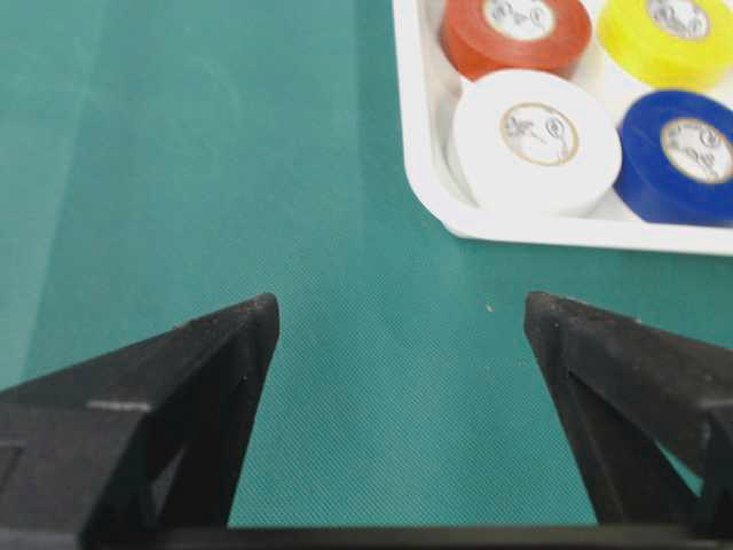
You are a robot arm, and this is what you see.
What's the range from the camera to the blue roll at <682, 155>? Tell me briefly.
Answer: 33.7 cm from the camera.
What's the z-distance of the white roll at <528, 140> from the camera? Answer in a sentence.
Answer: I'd say 32.8 cm.
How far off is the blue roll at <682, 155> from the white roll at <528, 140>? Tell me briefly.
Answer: Roughly 7.2 cm in a straight line.
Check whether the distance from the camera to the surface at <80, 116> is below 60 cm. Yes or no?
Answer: yes
